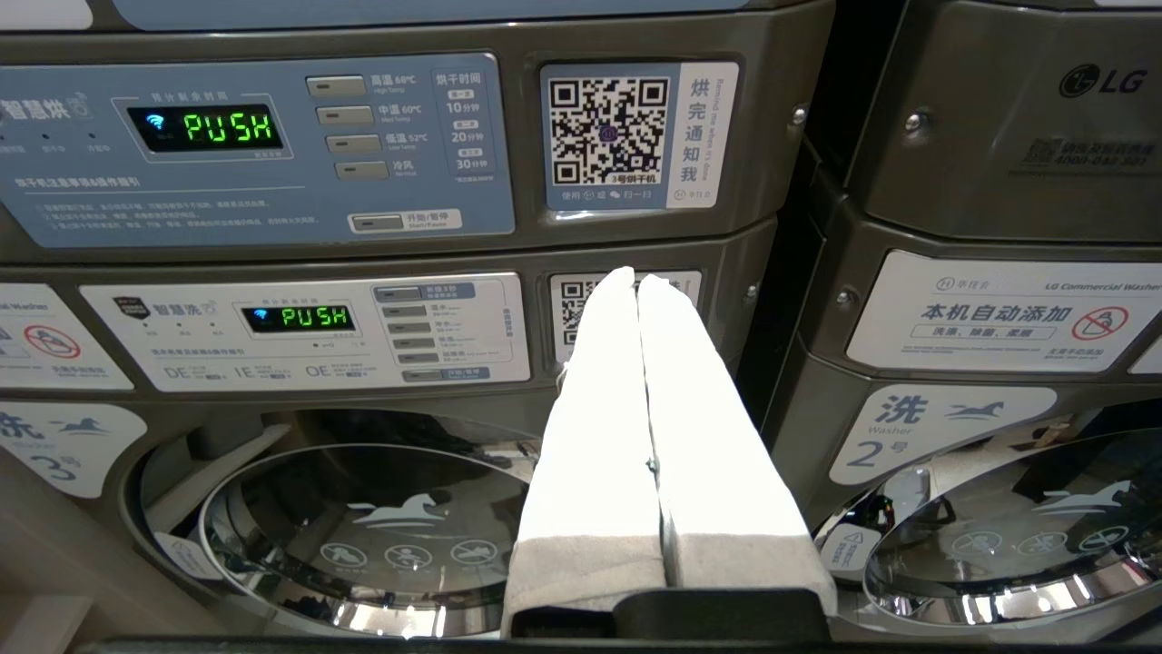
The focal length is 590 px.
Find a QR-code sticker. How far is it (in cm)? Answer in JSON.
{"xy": [606, 110], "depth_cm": 30.6}
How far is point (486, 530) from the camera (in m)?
0.65
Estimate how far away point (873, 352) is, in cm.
44.4
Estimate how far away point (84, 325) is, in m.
0.40
